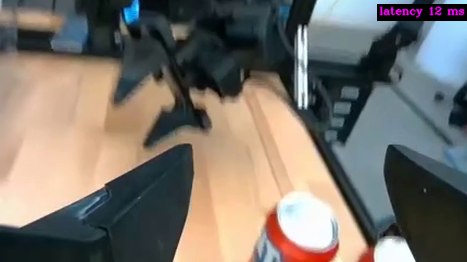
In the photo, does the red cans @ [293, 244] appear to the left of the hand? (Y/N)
N
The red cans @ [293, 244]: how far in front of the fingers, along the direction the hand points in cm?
About 12.7 cm along the axis.
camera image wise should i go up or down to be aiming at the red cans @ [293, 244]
Down in the wrist-cam view.
